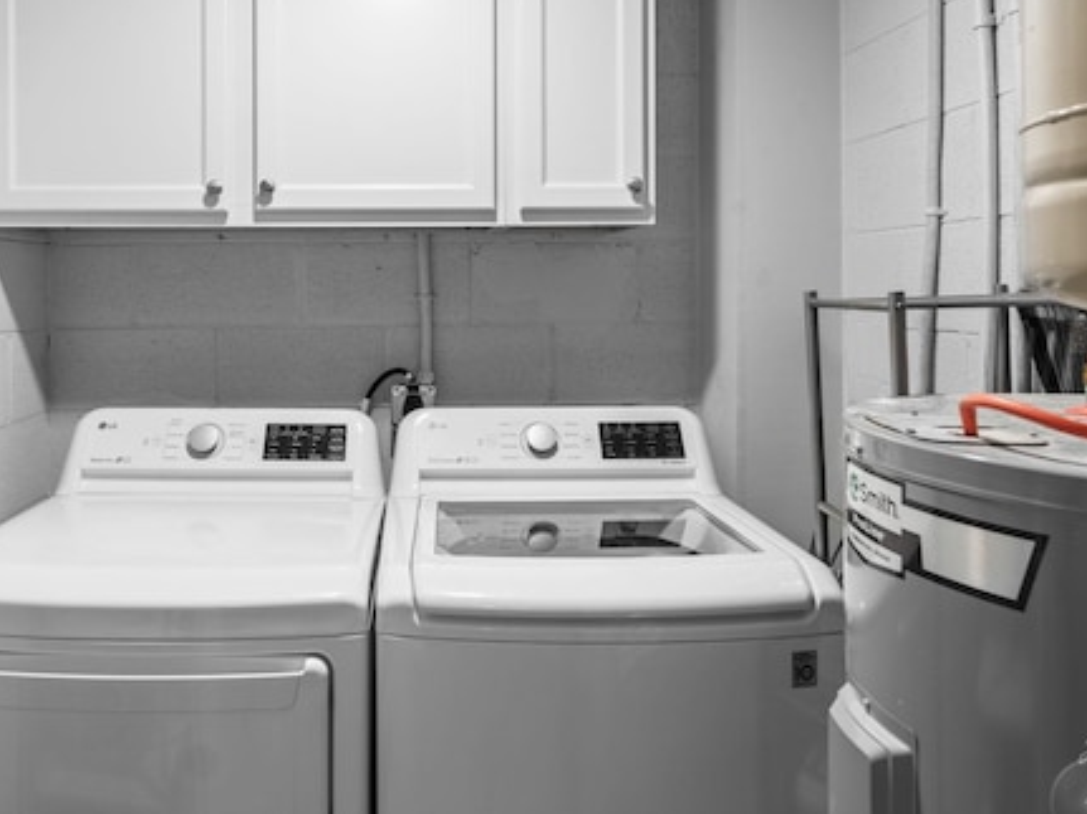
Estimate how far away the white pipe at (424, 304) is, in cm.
240.0
